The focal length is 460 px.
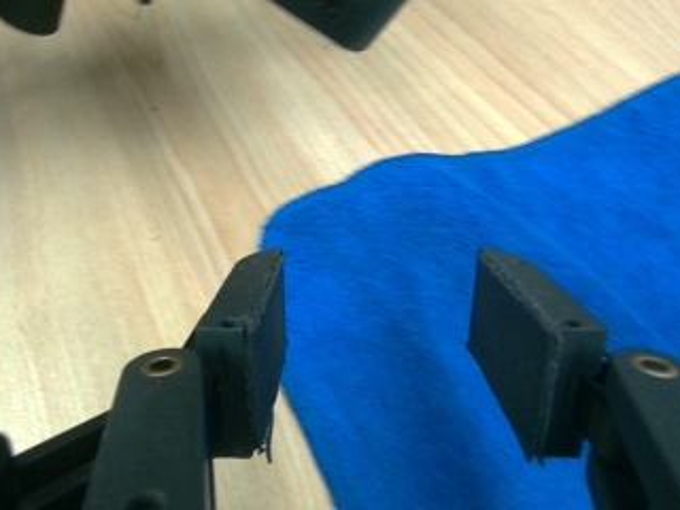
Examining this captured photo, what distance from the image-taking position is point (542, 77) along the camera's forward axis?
0.195 m

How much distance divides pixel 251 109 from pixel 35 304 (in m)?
0.107

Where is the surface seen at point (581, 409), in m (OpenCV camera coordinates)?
(0.037, 0.023, 0.070)

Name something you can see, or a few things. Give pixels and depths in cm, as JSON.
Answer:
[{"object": "blue cloth", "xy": [583, 232], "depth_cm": 15.4}]

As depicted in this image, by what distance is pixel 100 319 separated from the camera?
14.5 cm

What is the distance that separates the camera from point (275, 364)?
0.086 metres

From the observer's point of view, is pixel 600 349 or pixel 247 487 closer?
pixel 600 349

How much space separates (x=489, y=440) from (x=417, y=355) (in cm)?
2.9

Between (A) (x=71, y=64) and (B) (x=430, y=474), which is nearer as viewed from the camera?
(B) (x=430, y=474)

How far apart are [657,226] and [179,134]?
0.584 ft

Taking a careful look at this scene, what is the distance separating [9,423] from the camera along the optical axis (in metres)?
0.130

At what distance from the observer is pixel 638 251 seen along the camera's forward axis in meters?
0.150

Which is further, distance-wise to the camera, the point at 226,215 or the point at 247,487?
the point at 226,215

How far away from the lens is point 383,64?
202mm

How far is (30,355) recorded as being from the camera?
14.0cm

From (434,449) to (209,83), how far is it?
16.8cm

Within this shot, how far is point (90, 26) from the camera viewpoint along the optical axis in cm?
22.2

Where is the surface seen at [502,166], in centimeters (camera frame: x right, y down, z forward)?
(5.9, -3.2, 16.7)
